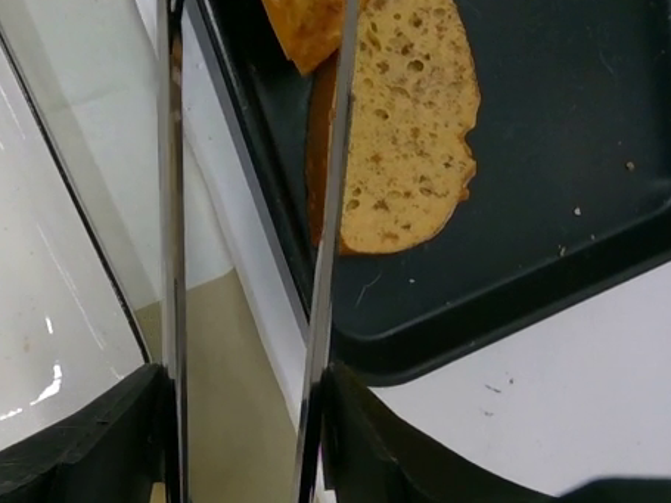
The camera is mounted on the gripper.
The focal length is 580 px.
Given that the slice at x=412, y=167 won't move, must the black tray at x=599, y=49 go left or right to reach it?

left

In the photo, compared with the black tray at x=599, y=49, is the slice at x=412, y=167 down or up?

down

